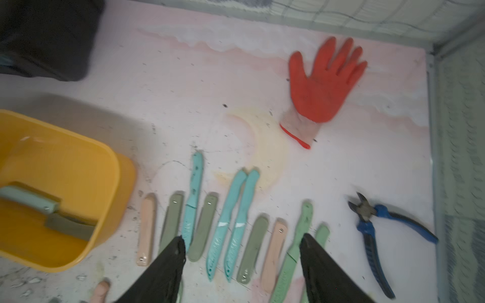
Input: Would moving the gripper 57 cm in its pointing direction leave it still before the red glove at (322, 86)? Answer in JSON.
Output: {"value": false}
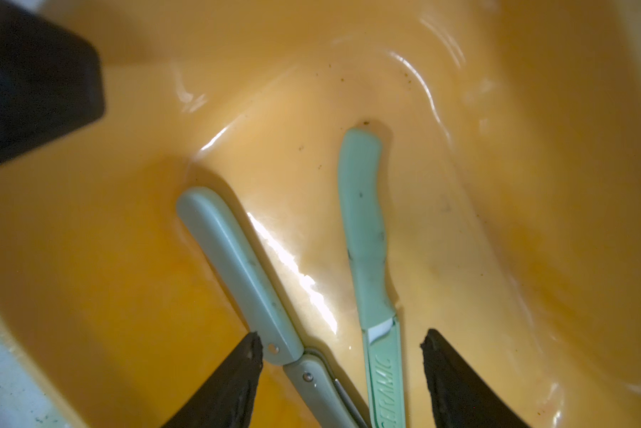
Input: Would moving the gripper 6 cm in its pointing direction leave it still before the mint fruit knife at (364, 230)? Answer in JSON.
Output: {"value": false}
